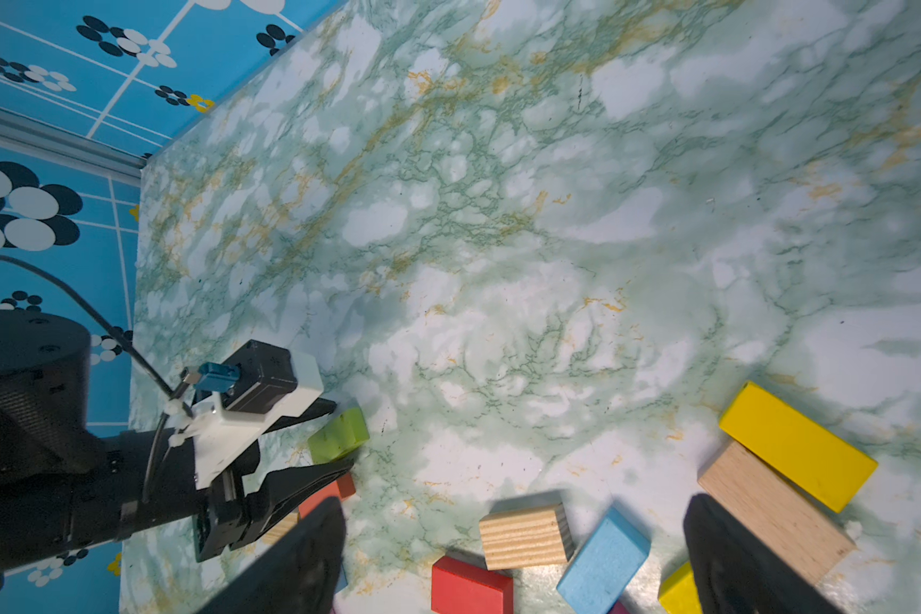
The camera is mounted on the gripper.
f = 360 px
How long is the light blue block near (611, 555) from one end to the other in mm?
58 millimeters.
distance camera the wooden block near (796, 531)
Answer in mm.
167 millimeters.
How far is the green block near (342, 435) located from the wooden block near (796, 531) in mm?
309 millimeters.
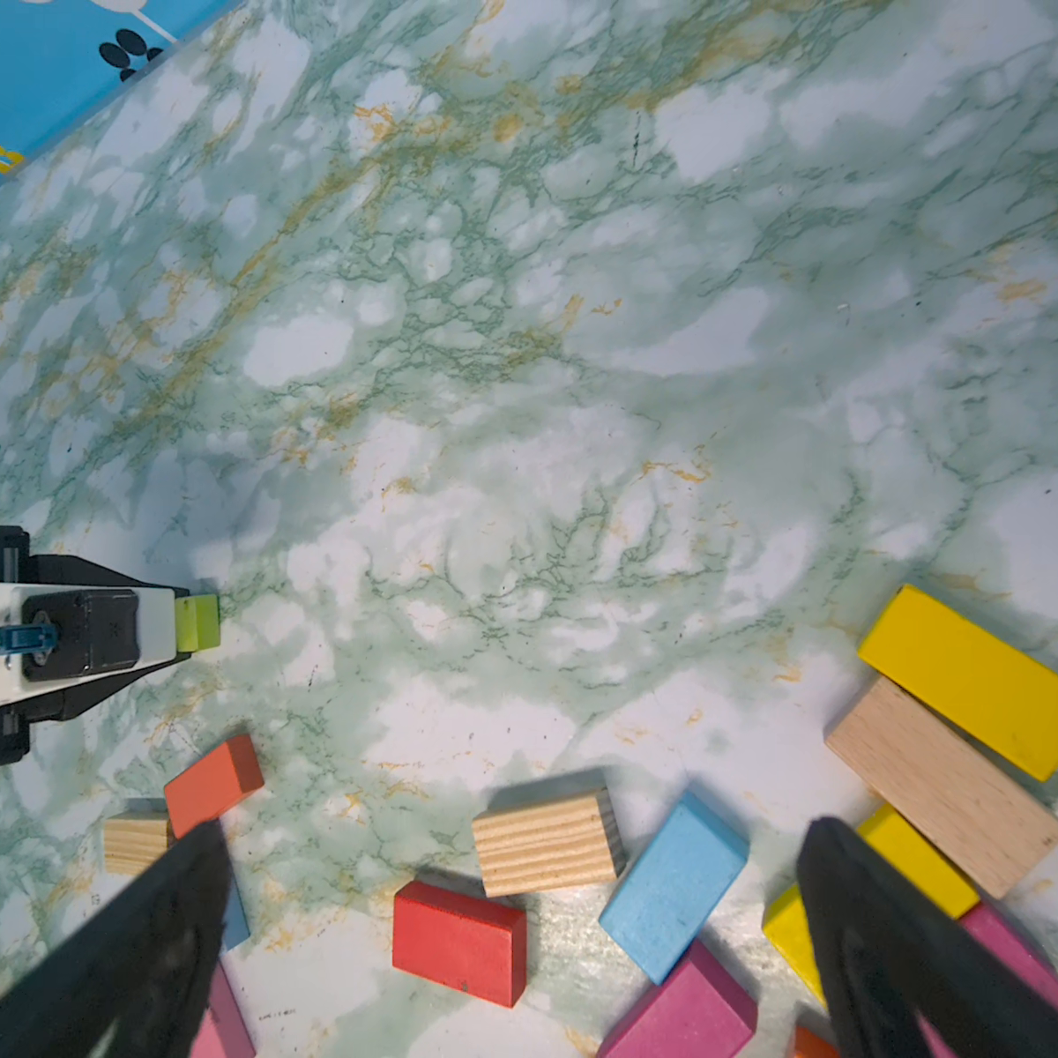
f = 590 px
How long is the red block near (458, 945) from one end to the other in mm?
59 millimeters.
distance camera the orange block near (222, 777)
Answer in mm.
307 millimeters.
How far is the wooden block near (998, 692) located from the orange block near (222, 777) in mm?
331 millimeters.
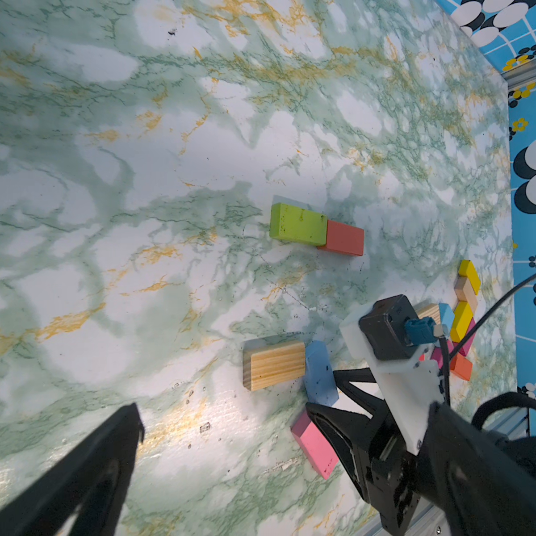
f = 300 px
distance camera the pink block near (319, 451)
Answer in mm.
293 millimeters.
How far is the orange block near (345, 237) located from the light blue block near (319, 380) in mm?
141 millimeters.
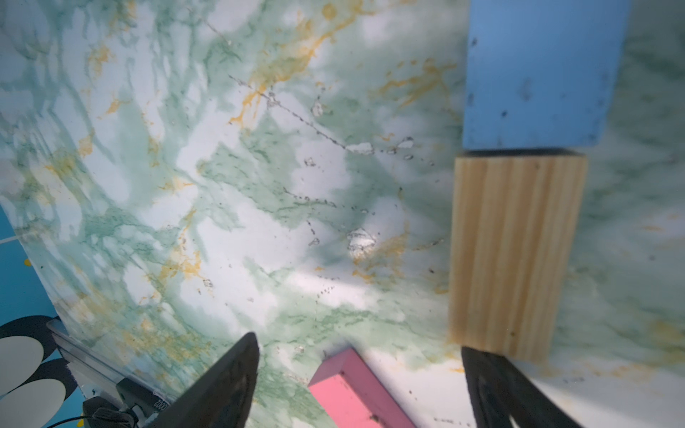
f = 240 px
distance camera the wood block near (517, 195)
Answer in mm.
63 millimeters.
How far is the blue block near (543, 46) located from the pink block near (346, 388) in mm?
135 millimeters.
